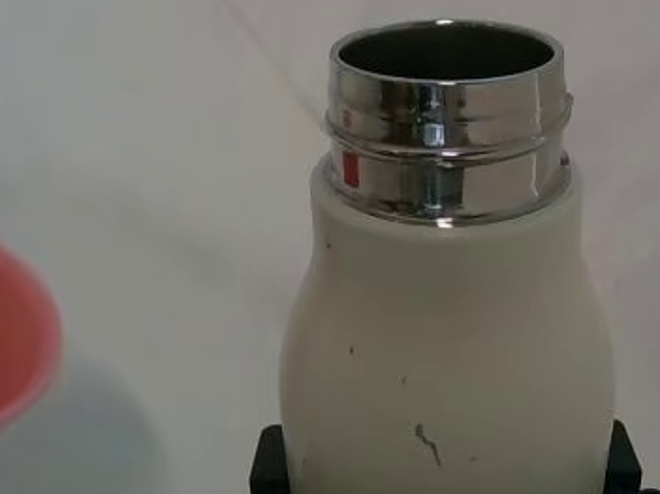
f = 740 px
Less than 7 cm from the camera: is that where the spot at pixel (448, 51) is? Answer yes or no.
No

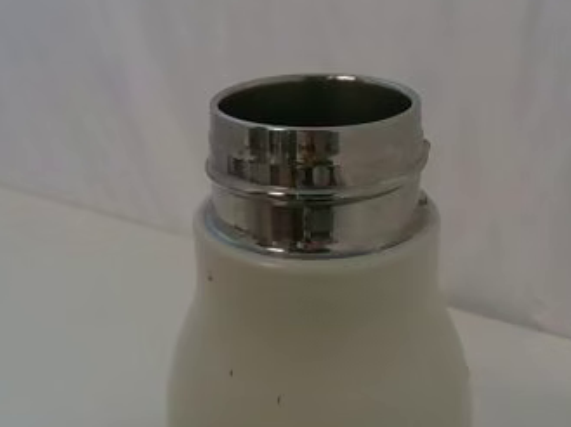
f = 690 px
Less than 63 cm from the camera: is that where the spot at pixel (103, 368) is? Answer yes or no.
Yes

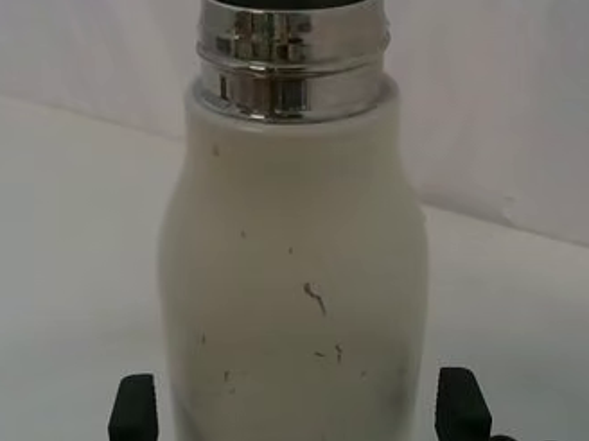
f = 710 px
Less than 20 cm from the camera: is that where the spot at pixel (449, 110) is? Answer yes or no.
No

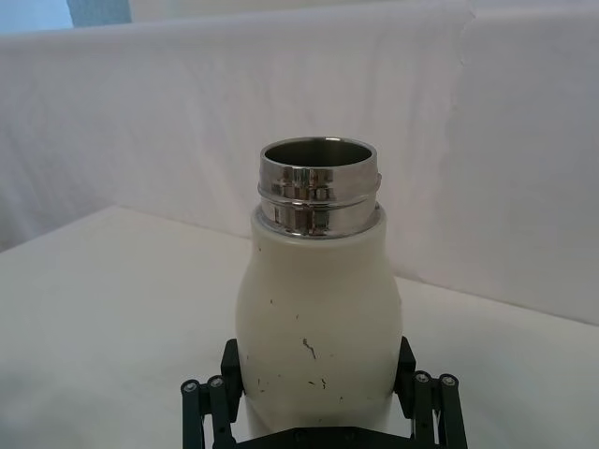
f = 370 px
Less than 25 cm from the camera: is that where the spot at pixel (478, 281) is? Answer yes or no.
No

